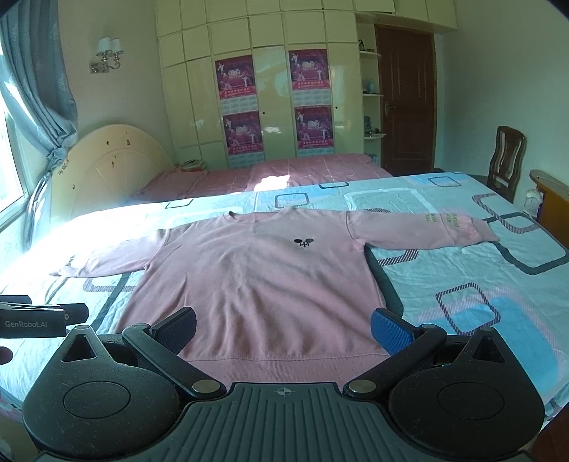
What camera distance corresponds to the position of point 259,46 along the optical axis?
212.1 centimetres

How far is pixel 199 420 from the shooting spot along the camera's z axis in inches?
1.76

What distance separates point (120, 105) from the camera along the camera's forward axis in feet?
5.28

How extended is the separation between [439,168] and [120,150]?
151.33 inches

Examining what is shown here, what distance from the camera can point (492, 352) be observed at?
0.204 feet

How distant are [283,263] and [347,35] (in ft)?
9.00

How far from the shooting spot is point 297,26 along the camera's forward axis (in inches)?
78.70

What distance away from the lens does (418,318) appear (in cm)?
38.3

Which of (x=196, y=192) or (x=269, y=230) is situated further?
(x=196, y=192)

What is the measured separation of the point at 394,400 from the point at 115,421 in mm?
62

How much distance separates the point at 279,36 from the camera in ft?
6.77

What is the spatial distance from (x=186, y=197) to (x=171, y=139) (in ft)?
4.06

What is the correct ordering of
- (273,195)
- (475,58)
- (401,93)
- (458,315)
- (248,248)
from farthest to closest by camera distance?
1. (401,93)
2. (475,58)
3. (273,195)
4. (248,248)
5. (458,315)

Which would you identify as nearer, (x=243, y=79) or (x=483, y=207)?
(x=483, y=207)

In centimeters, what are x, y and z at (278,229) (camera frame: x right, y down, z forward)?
(-1.7, -4.2, 67.8)

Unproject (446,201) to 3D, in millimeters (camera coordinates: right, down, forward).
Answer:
(505, -138, 713)

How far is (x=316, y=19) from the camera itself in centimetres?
194.8

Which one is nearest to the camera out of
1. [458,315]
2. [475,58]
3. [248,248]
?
[458,315]

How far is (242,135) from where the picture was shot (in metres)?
2.65

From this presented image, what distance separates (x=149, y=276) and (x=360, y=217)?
551 mm

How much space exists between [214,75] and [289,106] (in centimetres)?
86.5

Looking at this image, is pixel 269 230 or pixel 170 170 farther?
pixel 170 170

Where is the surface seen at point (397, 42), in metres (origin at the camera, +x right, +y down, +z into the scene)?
(1.405, -2.561, 2.381)
